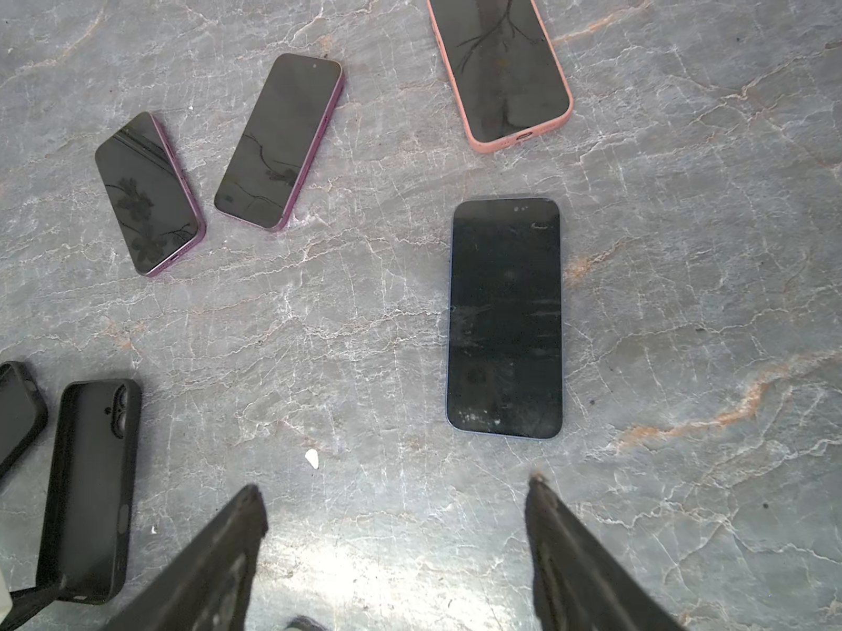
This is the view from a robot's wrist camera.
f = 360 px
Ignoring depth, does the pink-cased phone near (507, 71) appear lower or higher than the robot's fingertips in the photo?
higher
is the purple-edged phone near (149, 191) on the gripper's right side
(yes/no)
no
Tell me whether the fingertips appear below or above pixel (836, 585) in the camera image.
above
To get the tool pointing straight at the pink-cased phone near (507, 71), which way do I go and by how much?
right 8.9cm and up 11.1cm
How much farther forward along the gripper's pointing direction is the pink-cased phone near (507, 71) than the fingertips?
about 24.5cm
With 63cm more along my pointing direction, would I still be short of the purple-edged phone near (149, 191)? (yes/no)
no
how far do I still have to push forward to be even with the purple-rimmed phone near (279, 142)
about 26.4cm
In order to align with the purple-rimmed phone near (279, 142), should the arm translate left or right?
left
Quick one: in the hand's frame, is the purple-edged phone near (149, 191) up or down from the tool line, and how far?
up 2.7cm
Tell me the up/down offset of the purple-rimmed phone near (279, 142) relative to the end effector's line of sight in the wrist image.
up 6.5cm
